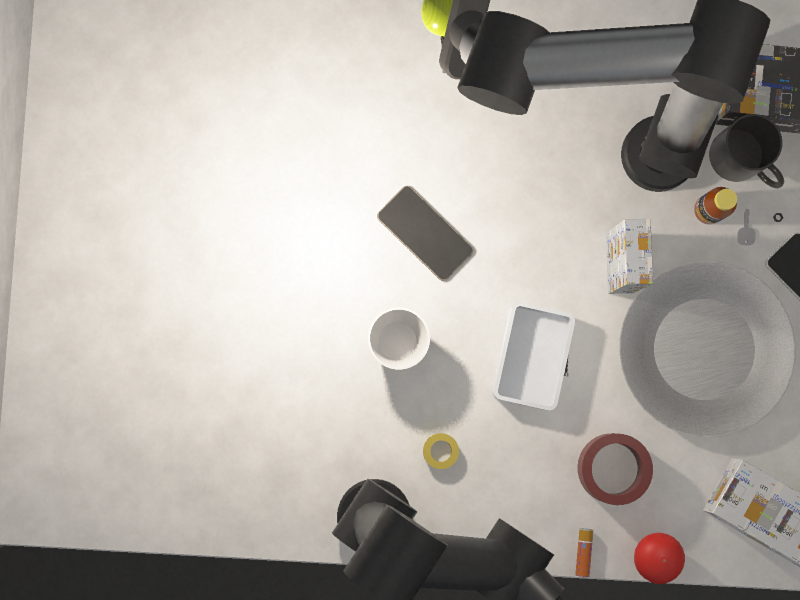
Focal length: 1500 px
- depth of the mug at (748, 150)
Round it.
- Approx. 2.3 m
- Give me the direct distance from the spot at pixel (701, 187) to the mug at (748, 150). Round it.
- Approx. 0.1 m
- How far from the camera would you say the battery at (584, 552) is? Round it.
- Approx. 2.2 m
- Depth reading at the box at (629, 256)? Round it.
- Approx. 2.1 m
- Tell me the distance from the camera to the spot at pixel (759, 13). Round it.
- Approx. 1.7 m
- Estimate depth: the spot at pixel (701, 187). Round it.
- Approx. 2.3 m
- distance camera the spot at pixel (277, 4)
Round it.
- Approx. 2.3 m
